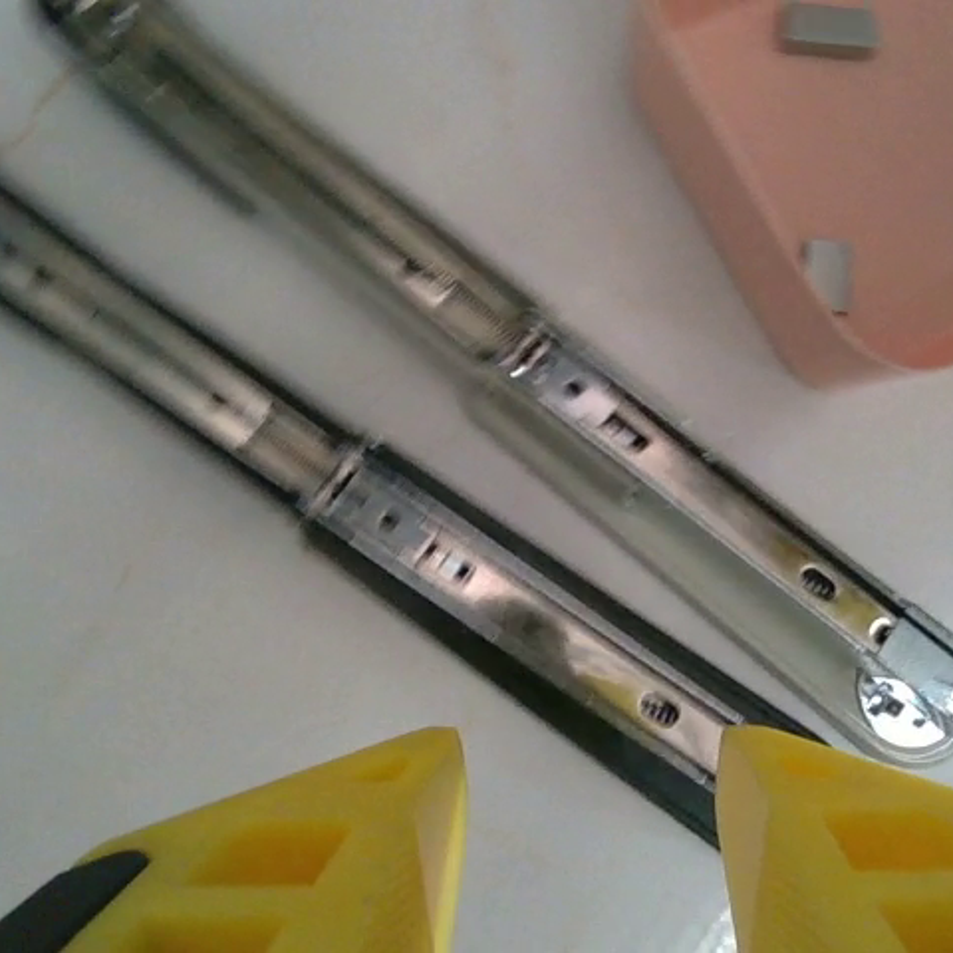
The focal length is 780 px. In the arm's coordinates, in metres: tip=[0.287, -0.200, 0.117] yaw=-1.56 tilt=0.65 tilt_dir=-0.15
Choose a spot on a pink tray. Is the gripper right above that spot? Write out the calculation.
Pink tray: pixel (934, 259)
Going straight down, the gripper lands at: (547, 702)
Gap right in the picture ≈ 0.111 m
Gap up in the picture ≈ 0.118 m
Picture right, in the arm's axes = (cos(yaw), sin(yaw)) = (cos(-1.56), sin(-1.56)) = (0.011, -1.000)
Picture up, in the arm's axes = (-sin(yaw), cos(yaw)) = (1.000, 0.011)
Move = gap right · picture right + gap up · picture up = 0.111 · (0.011, -1.000) + 0.118 · (1.000, 0.011) = (0.119, -0.110) m
New position = tip + move = (0.287, -0.200) + (0.119, -0.110) = (0.406, -0.310) m
Length of the move = √(0.119² + (-0.110)²) = 0.162 m
Lined up (within 0.02 m)? 0.162 ≥ 0.02, so no
